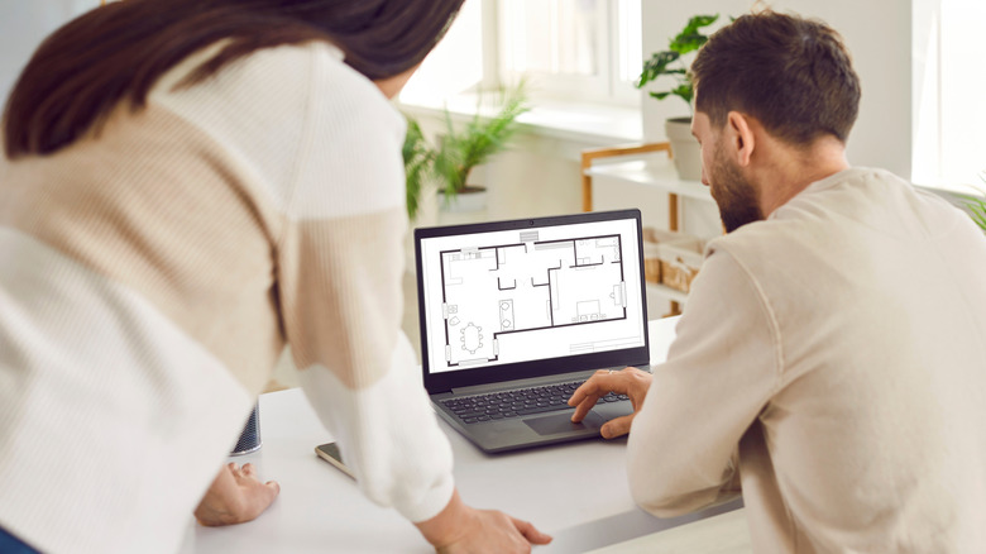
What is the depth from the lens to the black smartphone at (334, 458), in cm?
144.5
